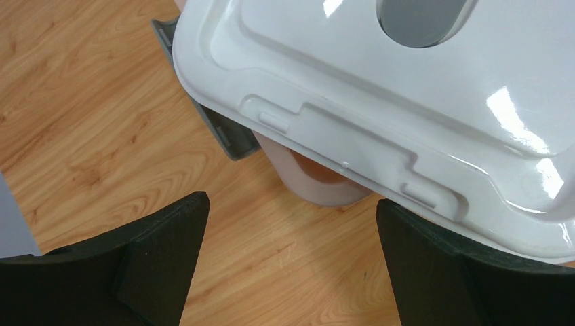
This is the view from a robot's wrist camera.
Is the bin at (319, 187) positioned to the left or right of the gripper in this frame?
a. right
b. left
a
